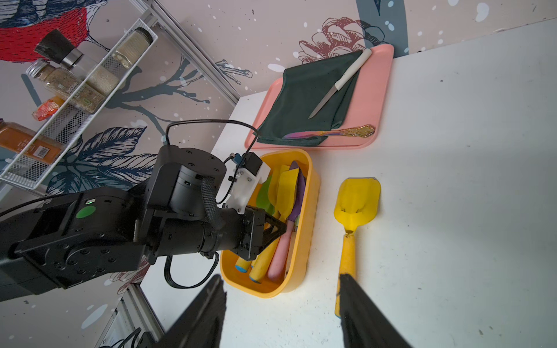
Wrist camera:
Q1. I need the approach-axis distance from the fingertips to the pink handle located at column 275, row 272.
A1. 160 millimetres.

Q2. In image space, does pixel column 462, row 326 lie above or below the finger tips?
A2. Below.

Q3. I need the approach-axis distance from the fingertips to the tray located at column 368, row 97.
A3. 384 millimetres.

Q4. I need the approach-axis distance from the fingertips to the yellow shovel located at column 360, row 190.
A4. 216 millimetres.

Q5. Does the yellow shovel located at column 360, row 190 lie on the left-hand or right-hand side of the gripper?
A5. Right.

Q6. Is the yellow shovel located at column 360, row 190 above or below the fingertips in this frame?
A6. Above.

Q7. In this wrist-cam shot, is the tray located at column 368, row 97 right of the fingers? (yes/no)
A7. Yes.

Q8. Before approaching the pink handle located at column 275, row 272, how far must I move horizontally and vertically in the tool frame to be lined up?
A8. 7 millimetres to the left, then 198 millimetres down.

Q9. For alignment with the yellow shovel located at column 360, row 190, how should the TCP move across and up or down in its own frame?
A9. 133 millimetres to the right, then 81 millimetres down.

